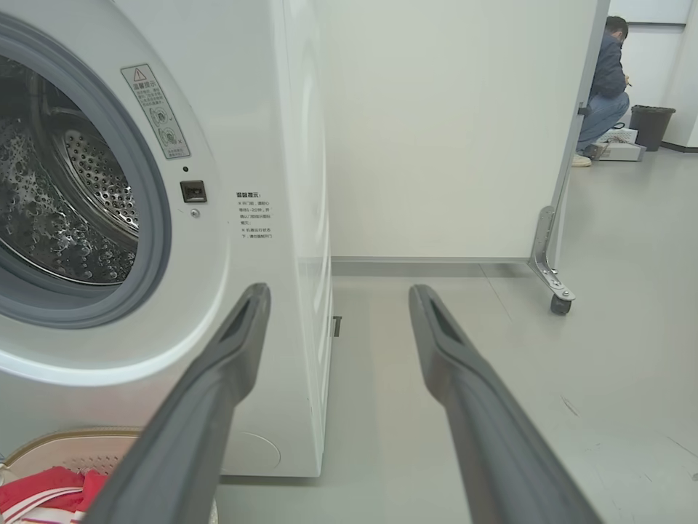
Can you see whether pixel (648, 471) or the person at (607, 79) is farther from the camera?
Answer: person at (607, 79)
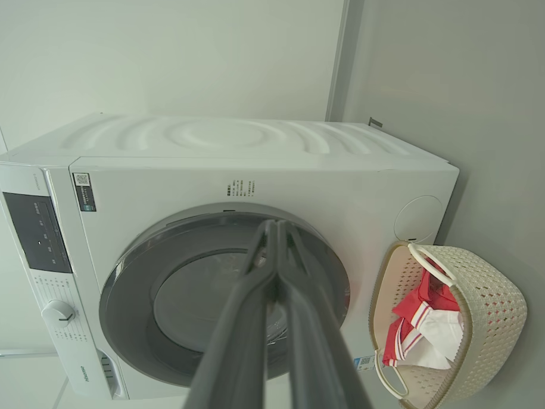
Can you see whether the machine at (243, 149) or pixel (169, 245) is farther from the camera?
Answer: machine at (243, 149)
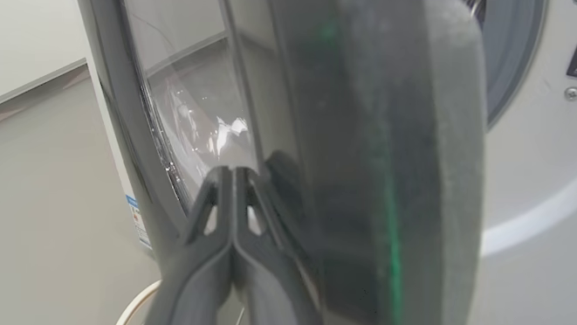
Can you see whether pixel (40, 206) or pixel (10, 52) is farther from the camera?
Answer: pixel (10, 52)
